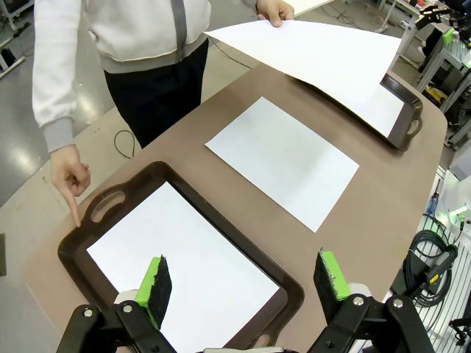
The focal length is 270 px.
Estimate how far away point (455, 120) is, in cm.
167.6
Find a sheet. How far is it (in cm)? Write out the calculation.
Location: (277, 152)
Endpoints: (235, 120), (337, 199)
Apparent size = sqrt((337 - 235)^2 + (199 - 120)^2) = 129 px
Real size ≈ 29.0 cm
Distance from the camera = focal length * real size / apparent size = 270 * 29.0 / 129 = 60.7 cm
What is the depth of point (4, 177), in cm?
139.7
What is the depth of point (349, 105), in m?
0.664
